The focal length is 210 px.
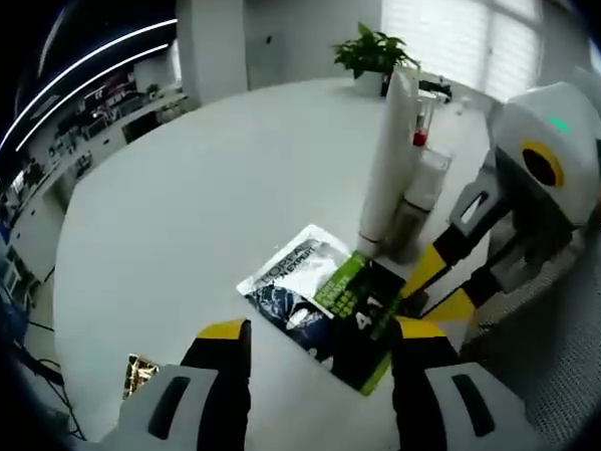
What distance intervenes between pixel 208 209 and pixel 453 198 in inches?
15.51

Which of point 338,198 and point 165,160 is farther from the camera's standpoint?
point 165,160

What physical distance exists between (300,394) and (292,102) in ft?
2.746

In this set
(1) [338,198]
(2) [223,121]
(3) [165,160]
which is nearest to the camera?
(1) [338,198]

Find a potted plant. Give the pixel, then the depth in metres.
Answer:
[372, 55], 0.640 metres

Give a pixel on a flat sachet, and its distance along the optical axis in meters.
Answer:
(324,302), 0.188 meters

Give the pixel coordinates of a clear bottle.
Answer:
(414,199)

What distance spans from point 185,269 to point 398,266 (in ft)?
0.805

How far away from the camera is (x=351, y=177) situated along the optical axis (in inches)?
13.03

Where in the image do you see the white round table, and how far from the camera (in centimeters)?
(204, 174), 36.8 centimeters

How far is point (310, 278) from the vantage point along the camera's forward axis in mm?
207

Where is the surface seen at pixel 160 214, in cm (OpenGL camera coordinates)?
(-23.4, 2.0, -29.8)

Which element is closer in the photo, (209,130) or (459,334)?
(459,334)

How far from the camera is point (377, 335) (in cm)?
16.1

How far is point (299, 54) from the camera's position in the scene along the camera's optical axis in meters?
2.133

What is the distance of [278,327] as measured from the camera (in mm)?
174

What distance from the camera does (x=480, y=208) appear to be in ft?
0.342

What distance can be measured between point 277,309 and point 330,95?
0.902m

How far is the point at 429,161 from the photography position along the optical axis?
140 millimetres

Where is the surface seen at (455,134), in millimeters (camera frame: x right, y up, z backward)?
(514, 316, -529)

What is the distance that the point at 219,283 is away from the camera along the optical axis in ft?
0.688

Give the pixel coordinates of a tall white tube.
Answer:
(384, 159)
